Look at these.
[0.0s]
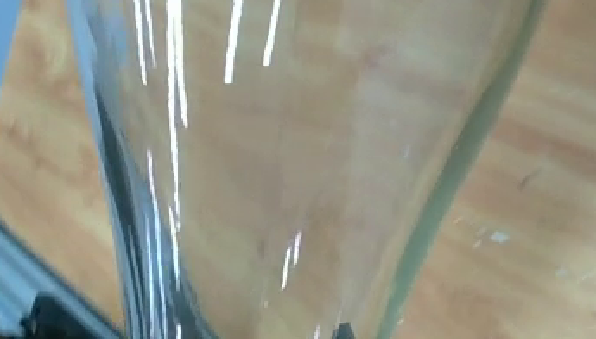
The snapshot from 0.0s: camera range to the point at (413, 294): 435mm
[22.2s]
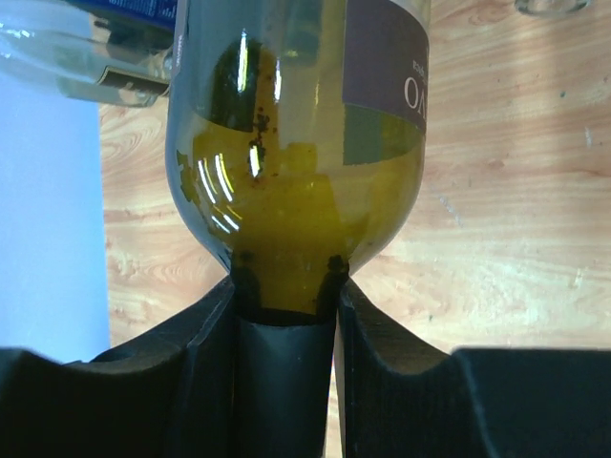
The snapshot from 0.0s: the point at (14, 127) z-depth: 711mm
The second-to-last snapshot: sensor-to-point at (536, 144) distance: 400mm
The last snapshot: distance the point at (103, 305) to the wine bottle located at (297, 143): 800mm
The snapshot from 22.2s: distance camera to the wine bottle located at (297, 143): 92mm
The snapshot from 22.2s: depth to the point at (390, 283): 322mm
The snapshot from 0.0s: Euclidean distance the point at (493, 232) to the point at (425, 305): 59mm
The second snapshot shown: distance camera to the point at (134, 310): 663mm
